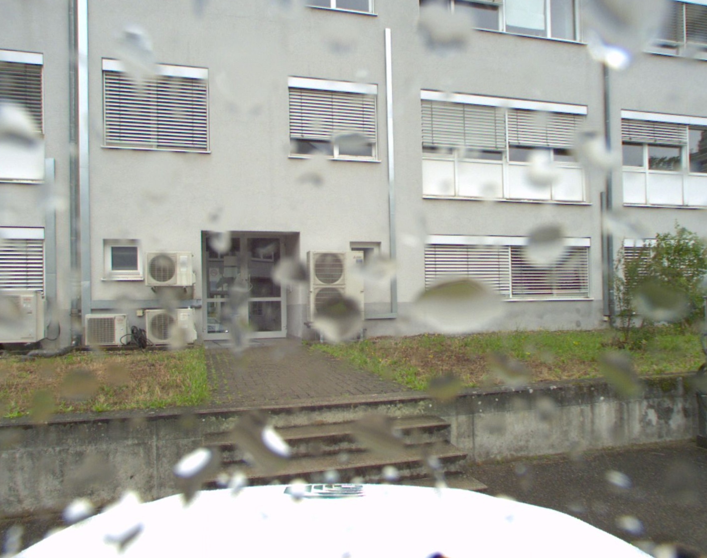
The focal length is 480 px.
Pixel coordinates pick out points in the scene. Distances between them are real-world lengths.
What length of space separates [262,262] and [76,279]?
711cm

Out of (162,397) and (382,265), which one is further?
(382,265)

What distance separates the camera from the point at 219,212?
913 cm

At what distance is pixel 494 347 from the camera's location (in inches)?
299

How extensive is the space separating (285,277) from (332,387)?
6731 millimetres

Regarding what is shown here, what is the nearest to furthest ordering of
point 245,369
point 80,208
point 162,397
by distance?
point 162,397
point 245,369
point 80,208

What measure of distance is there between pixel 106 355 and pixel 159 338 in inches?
37.3

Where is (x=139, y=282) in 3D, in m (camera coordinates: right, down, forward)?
(-3.96, 0.08, 8.63)

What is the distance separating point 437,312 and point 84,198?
23.7 feet

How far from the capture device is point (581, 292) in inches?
465

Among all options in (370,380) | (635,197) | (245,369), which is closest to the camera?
(370,380)

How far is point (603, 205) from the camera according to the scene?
38.9 feet

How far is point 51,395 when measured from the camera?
4.14 m

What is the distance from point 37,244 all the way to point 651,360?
9589 mm

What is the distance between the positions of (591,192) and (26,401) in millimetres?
11910

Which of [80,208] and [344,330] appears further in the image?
[344,330]

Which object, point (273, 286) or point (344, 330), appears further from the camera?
point (273, 286)

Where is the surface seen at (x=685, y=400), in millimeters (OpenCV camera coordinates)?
(3386, 1243, 5194)

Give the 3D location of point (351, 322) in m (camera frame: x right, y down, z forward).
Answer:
(-0.07, 0.84, 9.21)

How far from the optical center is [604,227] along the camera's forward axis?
11918 mm

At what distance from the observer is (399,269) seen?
10232 mm

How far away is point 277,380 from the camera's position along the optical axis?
4978mm

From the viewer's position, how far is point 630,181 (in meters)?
12.5
